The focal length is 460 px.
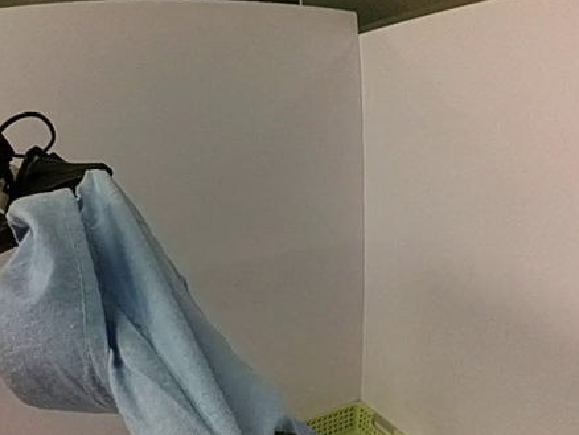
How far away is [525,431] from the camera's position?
0.603 meters

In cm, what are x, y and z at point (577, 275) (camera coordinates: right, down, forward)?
(38.7, 7.5, 52.5)

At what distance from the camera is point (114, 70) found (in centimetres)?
68.9

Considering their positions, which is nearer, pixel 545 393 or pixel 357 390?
pixel 545 393

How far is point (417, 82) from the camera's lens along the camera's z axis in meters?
0.768

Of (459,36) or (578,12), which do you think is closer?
(578,12)

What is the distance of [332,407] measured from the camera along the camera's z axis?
3.307 feet

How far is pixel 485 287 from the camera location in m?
0.679

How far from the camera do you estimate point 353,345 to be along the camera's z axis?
1.006 metres

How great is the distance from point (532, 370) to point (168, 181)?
2.178 feet

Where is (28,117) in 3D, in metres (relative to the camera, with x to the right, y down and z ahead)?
(-0.417, -0.165, 0.636)

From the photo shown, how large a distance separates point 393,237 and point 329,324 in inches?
9.42

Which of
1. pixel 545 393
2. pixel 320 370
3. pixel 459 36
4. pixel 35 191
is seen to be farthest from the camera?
pixel 320 370

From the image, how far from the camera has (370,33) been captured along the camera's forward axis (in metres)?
0.860

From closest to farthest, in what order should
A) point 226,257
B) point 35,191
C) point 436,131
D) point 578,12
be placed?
point 35,191 < point 578,12 < point 436,131 < point 226,257

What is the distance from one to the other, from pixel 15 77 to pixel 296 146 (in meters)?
0.522

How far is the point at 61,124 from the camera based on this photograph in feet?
2.176

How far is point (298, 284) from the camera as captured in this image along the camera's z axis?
0.909 meters

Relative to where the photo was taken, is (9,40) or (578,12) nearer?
(578,12)

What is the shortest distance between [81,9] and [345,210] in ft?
2.091

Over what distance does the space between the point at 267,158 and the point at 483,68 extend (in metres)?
0.412

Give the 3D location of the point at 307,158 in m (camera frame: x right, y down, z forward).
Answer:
(0.035, -0.115, 0.875)

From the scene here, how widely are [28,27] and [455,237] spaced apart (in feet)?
2.601
